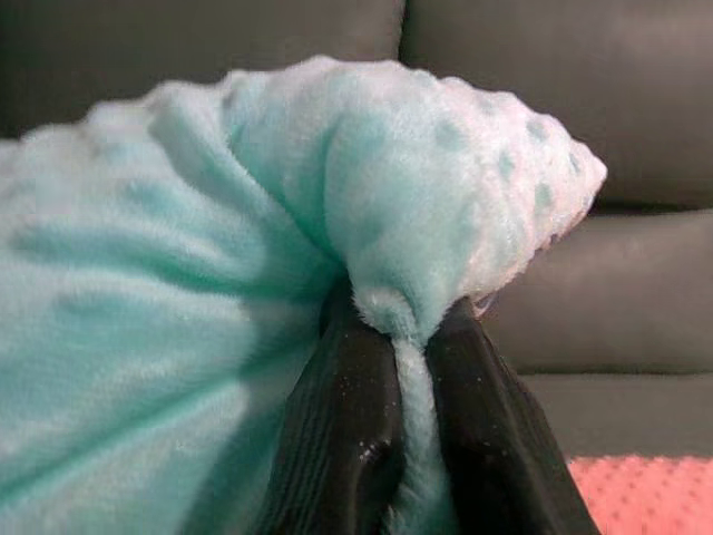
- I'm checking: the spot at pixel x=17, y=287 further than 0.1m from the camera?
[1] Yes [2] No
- [2]
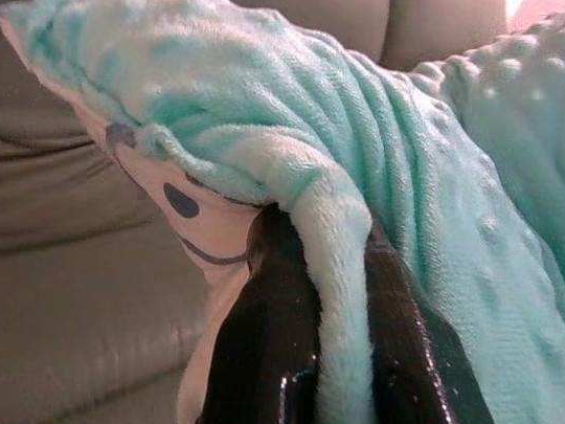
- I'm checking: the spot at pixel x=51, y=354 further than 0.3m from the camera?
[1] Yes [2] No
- [1]
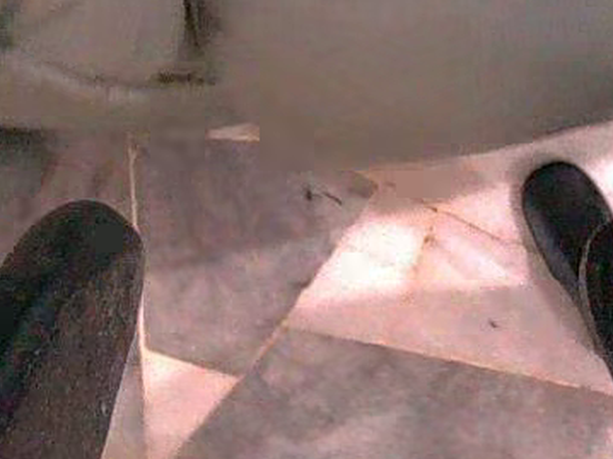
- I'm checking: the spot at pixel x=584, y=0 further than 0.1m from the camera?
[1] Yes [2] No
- [1]
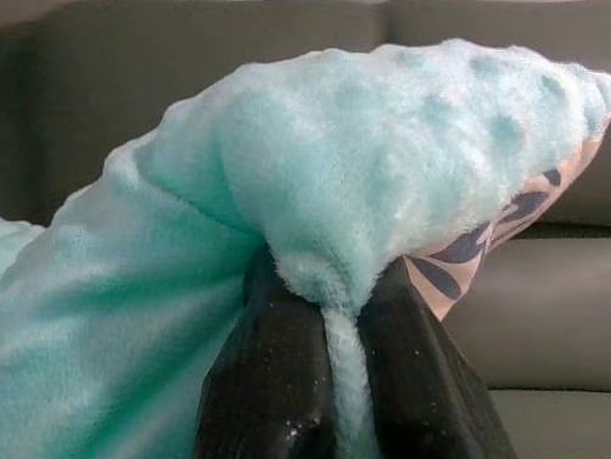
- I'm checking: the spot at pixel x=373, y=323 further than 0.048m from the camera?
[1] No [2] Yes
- [2]
